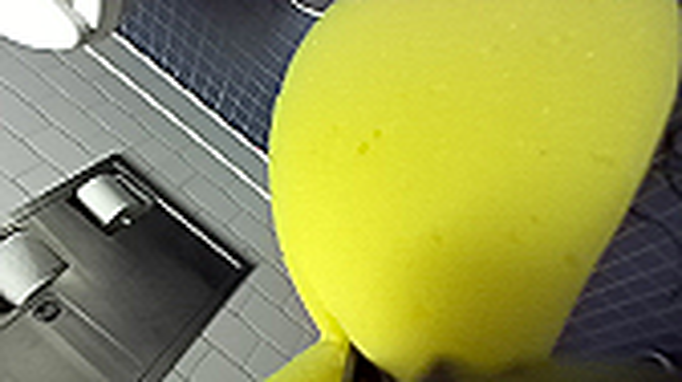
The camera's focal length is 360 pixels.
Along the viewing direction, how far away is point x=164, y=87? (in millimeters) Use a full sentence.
The camera is separated from point x=164, y=87 by 1048 mm.
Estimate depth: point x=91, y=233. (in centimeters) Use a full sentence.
Point x=91, y=233 is at a depth of 79.3 cm.
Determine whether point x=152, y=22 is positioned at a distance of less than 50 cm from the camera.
nope
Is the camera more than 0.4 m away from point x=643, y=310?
yep
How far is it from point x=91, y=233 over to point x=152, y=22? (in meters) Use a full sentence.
Point x=91, y=233 and point x=152, y=22 are 0.596 m apart.
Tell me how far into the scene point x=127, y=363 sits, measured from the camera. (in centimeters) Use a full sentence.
From where the picture was taken, point x=127, y=363 is about 70.4 cm away.
